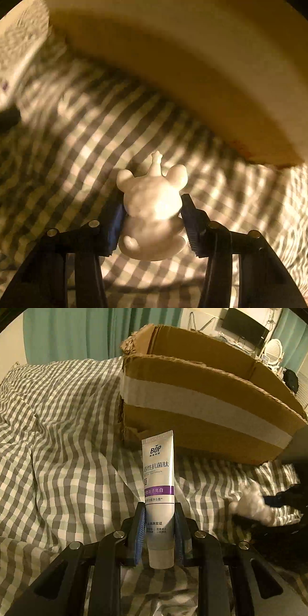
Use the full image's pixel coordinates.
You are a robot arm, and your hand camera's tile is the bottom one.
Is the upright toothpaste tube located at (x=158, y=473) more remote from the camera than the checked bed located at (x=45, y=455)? no
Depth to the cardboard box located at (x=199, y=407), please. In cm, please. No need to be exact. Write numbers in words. twelve centimetres
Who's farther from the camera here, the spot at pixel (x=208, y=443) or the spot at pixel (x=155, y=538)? the spot at pixel (x=208, y=443)
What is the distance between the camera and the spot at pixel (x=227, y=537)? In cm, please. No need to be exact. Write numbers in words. fifteen centimetres
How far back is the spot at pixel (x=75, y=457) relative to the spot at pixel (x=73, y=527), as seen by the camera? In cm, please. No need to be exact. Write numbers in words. four centimetres
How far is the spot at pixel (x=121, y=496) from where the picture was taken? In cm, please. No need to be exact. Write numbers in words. fifteen centimetres
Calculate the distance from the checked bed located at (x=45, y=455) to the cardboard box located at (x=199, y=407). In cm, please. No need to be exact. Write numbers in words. twenty centimetres
